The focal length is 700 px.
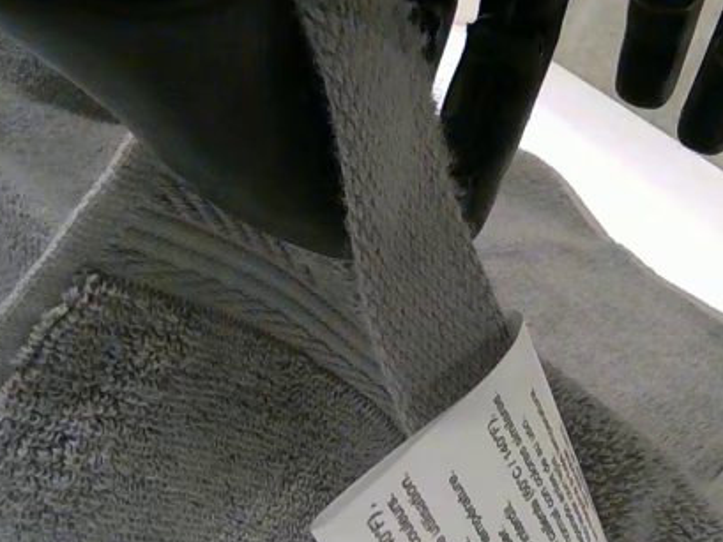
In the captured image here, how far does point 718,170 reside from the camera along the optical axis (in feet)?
2.356

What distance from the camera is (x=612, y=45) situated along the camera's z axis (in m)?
0.866

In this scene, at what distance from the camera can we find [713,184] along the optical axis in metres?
0.683

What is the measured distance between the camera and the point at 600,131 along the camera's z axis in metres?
0.747
